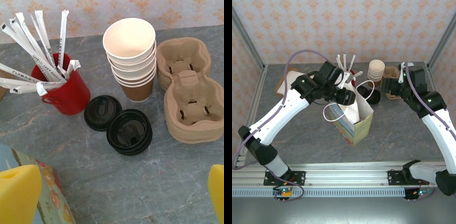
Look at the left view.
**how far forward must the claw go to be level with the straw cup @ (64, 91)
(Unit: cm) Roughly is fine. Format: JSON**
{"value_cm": 30}

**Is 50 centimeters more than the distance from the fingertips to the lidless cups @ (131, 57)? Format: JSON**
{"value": true}

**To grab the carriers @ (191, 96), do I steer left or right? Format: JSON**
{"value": "right"}

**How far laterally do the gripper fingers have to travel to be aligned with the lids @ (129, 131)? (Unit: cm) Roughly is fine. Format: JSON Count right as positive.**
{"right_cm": 1}

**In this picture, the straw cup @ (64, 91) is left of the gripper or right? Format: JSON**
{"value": "left"}

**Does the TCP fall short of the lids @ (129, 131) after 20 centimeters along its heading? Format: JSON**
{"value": true}

